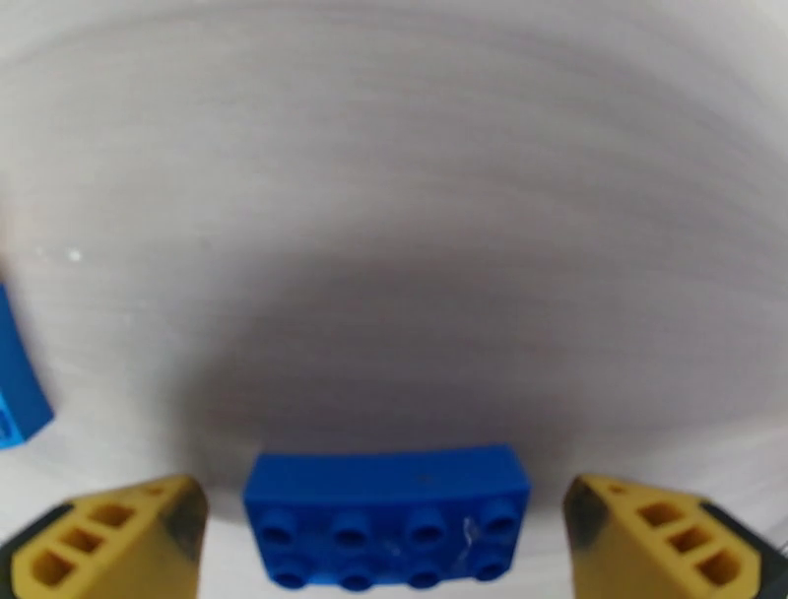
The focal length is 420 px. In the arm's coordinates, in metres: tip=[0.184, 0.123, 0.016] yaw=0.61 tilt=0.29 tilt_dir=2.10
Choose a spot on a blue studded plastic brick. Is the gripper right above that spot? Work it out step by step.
Blue studded plastic brick: at (354, 522)
Spot straight below the gripper: (399, 508)
Offset right in the picture ≈ -0.009 m
Offset up in the picture ≈ 0.008 m (measured parallel to the ground, though from here the point appears below the landing spot)
Picture right, in the arm's axes = (cos(yaw), sin(yaw)) = (cos(0.61), sin(0.61)) = (0.820, 0.573)
Picture up, in the arm's axes = (-sin(yaw), cos(yaw)) = (-0.573, 0.820)
Move = offset right × picture right + offset up × picture up = -0.009 × (0.820, 0.573) + 0.008 × (-0.573, 0.820) = (-0.012, 0.001) m
Target = tip + move = (0.184, 0.123) + (-0.012, 0.001) = (0.172, 0.124) m
Length of the move = √((-0.012)² + 0.001²) = 0.012 m
Lined up (within 0.02 m)? 0.012 < 0.02, so yes
